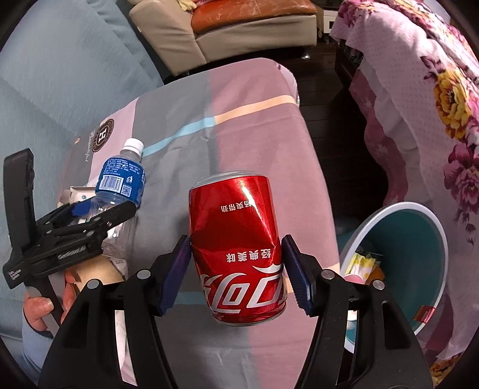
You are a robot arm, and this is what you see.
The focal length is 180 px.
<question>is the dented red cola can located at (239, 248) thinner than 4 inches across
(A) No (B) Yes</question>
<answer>(B)</answer>
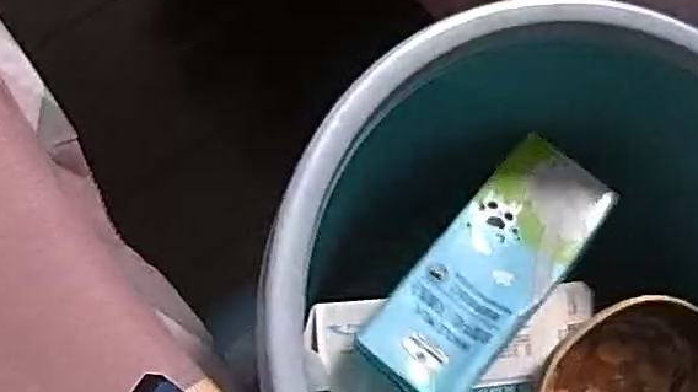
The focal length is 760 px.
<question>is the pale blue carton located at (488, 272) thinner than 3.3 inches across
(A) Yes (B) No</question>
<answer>(A)</answer>
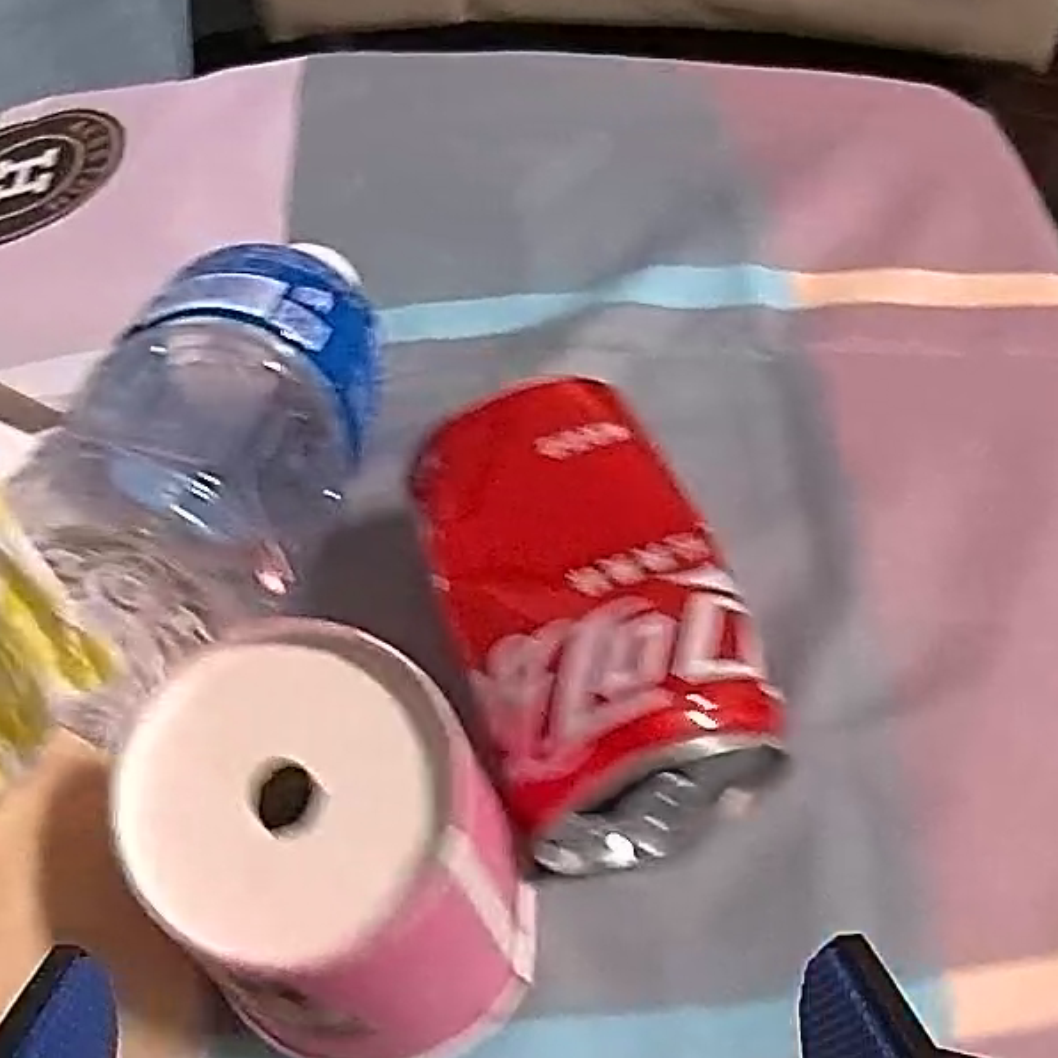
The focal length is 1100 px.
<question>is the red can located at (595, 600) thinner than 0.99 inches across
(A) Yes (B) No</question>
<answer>(B)</answer>
